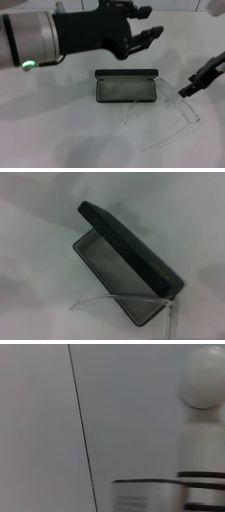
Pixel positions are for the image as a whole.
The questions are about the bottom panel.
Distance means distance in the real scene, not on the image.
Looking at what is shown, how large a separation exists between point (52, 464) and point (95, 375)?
10.26 inches

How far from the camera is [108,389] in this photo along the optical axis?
0.82 metres

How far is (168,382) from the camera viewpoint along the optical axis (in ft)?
2.54

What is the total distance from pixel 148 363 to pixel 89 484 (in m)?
0.36

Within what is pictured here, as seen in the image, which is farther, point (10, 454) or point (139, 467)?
point (139, 467)

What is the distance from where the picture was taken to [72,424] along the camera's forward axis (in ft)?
2.63

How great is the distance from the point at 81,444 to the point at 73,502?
0.15 metres

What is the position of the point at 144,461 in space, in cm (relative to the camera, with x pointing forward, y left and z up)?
(83.0, -8.4, -8.8)

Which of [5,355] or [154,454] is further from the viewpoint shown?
[154,454]

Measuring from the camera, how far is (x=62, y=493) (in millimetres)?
748

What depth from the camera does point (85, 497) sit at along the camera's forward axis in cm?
85.0

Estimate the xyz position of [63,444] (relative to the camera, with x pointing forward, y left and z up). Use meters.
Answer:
(0.761, 0.118, -0.038)

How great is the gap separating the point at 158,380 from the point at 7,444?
0.39 m

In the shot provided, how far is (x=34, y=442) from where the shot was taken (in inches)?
25.97

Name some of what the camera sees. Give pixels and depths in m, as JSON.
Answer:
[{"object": "pale panelled wall", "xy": [12, 418], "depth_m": 0.595}]

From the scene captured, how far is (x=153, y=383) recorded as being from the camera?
784 millimetres

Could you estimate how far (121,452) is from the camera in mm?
843

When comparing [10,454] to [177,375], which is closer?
[10,454]
